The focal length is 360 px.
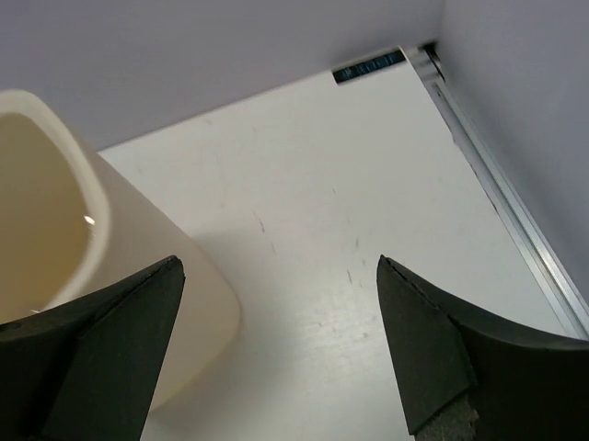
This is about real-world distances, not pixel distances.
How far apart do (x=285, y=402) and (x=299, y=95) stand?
1.398ft

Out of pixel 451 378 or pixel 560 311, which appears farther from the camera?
pixel 560 311

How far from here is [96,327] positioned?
0.283 feet

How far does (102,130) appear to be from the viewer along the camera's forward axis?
558 mm

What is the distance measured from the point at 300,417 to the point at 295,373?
4.4 cm

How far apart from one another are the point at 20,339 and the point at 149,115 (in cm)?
55.5

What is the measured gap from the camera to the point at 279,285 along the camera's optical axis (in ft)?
1.440

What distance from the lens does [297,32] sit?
49.3 cm

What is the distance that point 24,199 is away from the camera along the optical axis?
32.7cm

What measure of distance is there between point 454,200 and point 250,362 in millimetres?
307

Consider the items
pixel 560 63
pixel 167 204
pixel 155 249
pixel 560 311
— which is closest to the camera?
pixel 155 249

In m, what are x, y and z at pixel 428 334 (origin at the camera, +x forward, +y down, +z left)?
(0.093, 0.028, -0.035)

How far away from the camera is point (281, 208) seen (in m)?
0.481

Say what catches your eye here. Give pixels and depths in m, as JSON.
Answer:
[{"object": "metal rail", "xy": [502, 202], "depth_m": 0.436}, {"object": "bin", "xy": [55, 230], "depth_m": 0.368}]

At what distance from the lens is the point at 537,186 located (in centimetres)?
41.9

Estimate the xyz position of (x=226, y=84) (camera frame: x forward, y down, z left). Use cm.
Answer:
(53.8, -21.3, 10.2)

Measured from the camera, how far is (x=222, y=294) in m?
0.386
